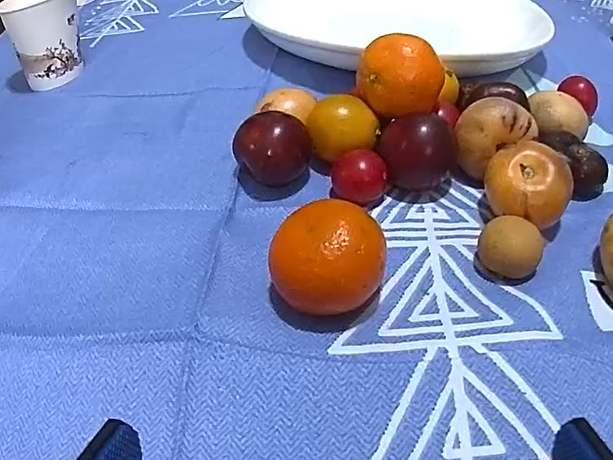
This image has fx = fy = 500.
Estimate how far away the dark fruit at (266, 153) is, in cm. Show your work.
True size ≈ 3.7 cm
Opposite edges: (249, 172), (299, 119)
Apparent size = √((299 - 249)² + (172 - 119)²) = 73 px
Depth = focal length · true size / apparent size = 500 · 3.7 / 73 = 25.3 cm
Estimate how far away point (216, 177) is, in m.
0.264
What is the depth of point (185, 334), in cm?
19.5
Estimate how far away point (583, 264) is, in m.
0.223
